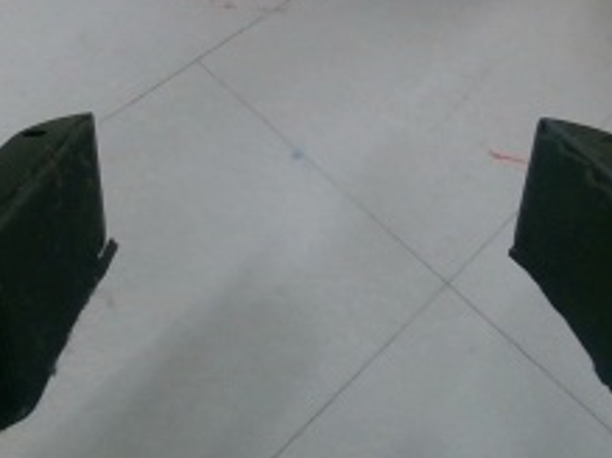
- distance from camera to the surface at (132, 289), in centimetres?
- 14.1 cm
- For the surface at (32, 347) and the surface at (107, 20), whose distance to the camera is larger?
- the surface at (107, 20)
- Tell me the distance from the viewpoint to the surface at (563, 353). Report lengths in centimetres.
- 14.3 cm
- Depth of the surface at (1, 160) from the viewer, in centimetres?
- 8.7 cm
- Relative to the surface at (325, 286), how far back does the surface at (15, 40) sit, in centimetres?
- 2.6 cm
- How far do you reckon the surface at (107, 20) is from the surface at (563, 353), in centimetres?
- 15.4 cm
- Estimate how far the surface at (1, 160) lies from the surface at (15, 40) in the physical scene. Report lengths in centimetres.
- 10.5 cm
- What is the distance between the surface at (132, 289) and the surface at (32, 347), measured point to point, in centimetres?
- 6.0 cm
